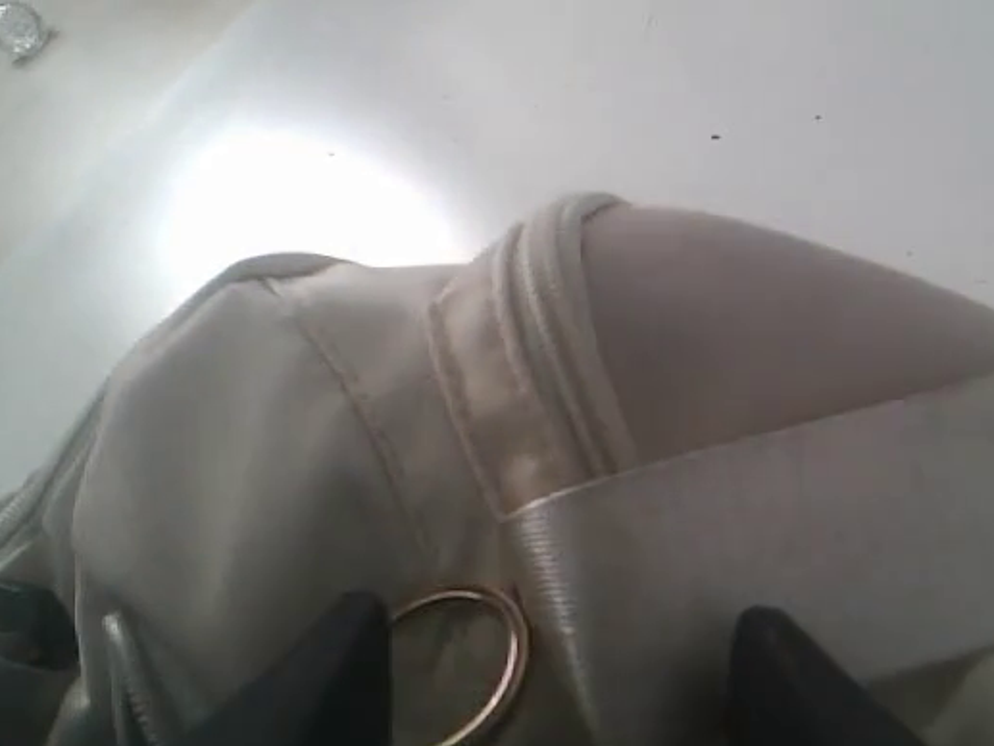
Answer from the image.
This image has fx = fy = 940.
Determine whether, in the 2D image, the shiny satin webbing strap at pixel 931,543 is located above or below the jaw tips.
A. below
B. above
B.
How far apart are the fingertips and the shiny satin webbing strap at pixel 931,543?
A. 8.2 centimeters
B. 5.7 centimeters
B.
